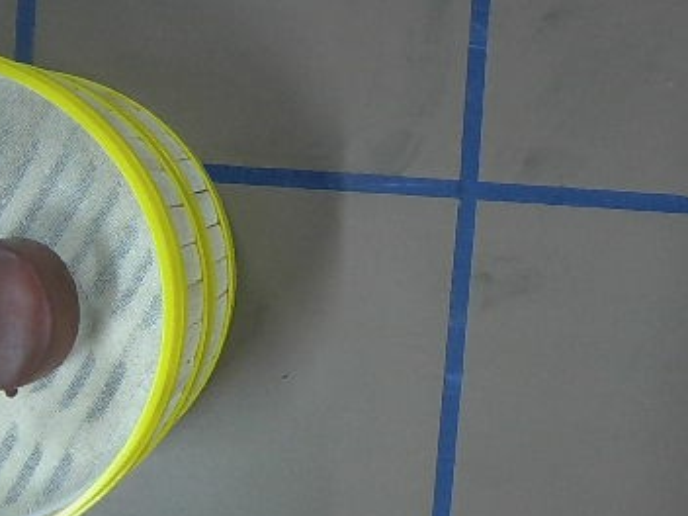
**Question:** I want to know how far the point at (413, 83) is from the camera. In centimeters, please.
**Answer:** I'd say 47.9 centimeters.

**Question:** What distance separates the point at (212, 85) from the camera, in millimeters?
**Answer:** Looks like 485 millimeters.

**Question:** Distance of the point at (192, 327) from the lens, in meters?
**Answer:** I'd estimate 0.394 meters.

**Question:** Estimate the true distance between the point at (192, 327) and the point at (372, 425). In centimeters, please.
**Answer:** Straight line: 14.7 centimeters.

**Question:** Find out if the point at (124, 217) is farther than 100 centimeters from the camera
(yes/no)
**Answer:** no

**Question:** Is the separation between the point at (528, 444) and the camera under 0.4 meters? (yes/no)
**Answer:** no

